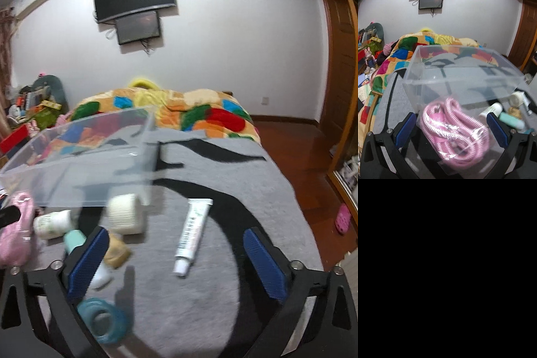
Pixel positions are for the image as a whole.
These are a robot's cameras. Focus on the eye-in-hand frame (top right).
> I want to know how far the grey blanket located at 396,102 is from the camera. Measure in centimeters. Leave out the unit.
16
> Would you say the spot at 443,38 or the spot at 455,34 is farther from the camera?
spot at 455,34
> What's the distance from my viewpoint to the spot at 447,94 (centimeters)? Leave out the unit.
14
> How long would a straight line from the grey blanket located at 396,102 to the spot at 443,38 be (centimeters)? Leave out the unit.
75
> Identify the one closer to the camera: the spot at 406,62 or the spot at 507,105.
spot at 507,105
